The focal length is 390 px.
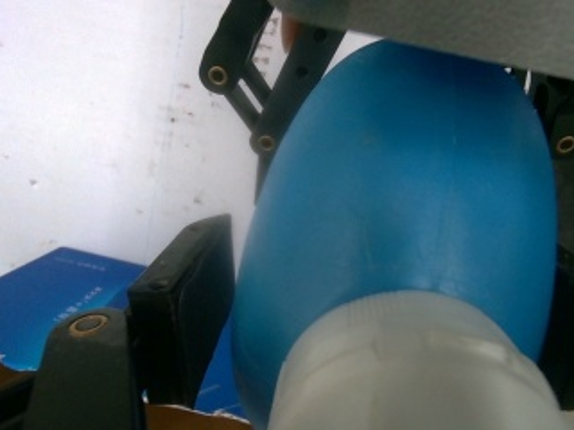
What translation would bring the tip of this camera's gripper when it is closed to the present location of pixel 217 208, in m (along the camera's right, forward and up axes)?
(-0.083, 0.264, 0.014)

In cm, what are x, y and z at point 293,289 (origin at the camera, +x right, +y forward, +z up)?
(0.1, 7.2, -1.4)

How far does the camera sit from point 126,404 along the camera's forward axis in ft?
0.178

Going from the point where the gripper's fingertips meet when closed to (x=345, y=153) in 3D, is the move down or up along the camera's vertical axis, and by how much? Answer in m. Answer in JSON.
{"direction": "up", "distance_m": 0.019}

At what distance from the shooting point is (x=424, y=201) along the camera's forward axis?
67 mm

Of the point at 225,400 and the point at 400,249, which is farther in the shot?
the point at 225,400

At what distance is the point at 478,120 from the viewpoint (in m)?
0.070

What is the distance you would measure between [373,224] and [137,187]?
347 millimetres

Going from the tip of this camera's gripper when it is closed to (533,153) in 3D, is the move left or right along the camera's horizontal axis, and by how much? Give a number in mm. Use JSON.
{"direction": "right", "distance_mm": 30}

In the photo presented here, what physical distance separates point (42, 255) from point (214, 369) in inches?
9.56

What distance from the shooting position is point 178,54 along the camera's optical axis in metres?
0.341

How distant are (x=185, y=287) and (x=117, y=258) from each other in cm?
35.5

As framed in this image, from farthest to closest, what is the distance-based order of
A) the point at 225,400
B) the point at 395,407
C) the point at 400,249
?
the point at 225,400 > the point at 400,249 > the point at 395,407

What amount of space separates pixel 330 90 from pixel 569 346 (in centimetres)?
7.1

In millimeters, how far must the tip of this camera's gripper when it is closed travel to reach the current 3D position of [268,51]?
268

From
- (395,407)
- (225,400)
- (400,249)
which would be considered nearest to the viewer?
(395,407)

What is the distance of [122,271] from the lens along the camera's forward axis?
0.376 meters

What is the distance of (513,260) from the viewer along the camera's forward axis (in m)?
0.067

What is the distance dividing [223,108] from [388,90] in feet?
0.969

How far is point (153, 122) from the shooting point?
35.9cm

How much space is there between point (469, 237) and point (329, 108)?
3.7 cm

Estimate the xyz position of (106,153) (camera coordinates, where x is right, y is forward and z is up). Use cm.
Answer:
(-16.5, 37.0, 5.7)

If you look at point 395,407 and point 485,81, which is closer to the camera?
point 395,407

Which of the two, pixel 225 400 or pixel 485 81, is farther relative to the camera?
pixel 225 400

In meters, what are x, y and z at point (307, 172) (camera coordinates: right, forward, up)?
(0.004, 0.075, 0.008)

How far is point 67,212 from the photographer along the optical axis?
39.0 centimetres

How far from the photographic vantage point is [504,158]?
69mm
